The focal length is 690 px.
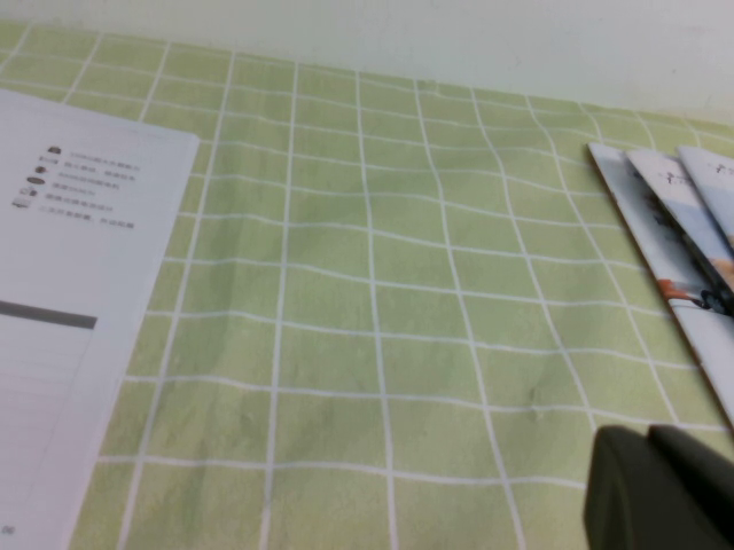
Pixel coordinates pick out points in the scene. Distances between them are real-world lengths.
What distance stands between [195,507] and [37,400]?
0.08m

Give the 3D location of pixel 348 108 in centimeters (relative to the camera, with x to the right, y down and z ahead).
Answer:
(-1.2, -13.6, 51.9)

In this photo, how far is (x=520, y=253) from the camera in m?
0.43

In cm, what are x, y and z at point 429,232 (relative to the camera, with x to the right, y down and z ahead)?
(4.0, -3.6, 42.3)

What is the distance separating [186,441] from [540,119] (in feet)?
1.41

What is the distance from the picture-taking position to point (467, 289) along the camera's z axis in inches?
15.35

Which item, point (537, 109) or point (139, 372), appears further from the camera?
point (537, 109)

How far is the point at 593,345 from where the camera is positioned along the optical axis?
37.8 centimetres

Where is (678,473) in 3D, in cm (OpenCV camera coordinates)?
(4.4, 2.6, 9.8)

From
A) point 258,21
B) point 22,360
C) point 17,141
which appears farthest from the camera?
point 258,21

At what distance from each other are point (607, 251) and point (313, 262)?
0.660 feet

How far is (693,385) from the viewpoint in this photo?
1.226 feet

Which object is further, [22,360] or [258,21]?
[258,21]

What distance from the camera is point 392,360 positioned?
1.100ft

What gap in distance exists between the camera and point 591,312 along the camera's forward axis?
401 mm

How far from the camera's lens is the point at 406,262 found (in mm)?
395

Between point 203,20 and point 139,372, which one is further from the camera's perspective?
point 203,20

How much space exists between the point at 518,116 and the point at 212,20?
256mm

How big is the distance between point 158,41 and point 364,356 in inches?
12.98

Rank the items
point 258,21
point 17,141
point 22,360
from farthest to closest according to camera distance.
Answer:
1. point 258,21
2. point 17,141
3. point 22,360

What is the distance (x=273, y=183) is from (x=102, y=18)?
21.8 centimetres

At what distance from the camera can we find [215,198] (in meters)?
0.40

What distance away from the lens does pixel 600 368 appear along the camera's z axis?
1.198ft
